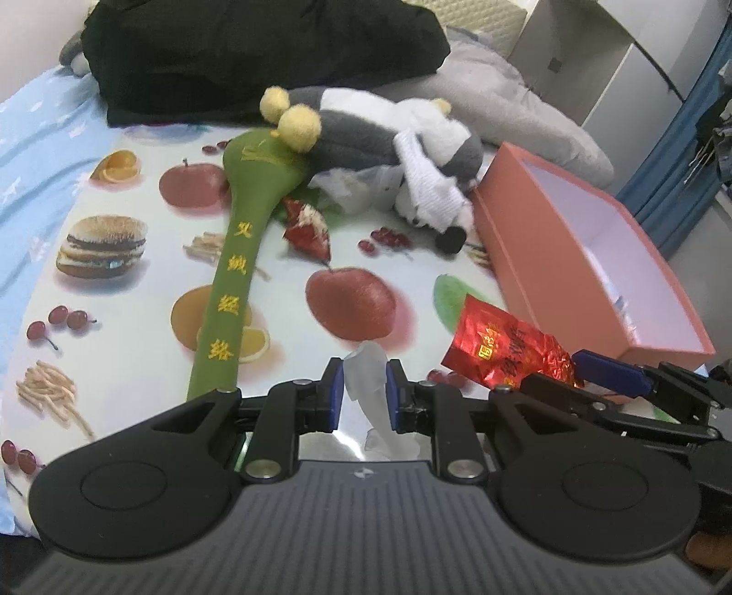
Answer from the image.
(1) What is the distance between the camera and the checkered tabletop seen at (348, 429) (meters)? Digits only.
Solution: No checkered tabletop in view.
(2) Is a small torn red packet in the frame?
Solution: Yes.
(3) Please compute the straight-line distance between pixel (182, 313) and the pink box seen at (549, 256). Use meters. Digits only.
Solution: 0.350
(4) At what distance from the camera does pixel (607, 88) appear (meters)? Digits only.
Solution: 1.308
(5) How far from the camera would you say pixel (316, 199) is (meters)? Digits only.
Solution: 0.373
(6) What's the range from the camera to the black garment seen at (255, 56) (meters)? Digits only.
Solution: 0.397
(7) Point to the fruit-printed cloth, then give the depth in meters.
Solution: (137, 191), 0.306 m
